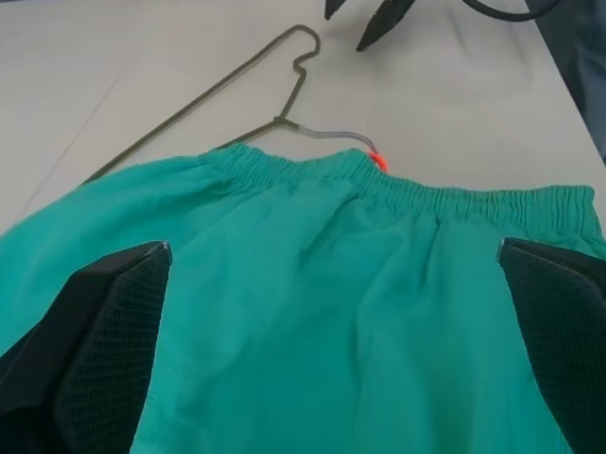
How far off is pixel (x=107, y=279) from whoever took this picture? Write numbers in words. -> Seventy-seven millimetres
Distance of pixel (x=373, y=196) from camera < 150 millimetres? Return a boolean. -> False
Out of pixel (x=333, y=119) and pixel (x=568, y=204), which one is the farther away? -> Pixel (x=333, y=119)
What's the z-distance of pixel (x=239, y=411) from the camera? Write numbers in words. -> Two hundred four millimetres
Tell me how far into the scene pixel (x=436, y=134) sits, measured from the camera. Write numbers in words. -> Three hundred forty-six millimetres
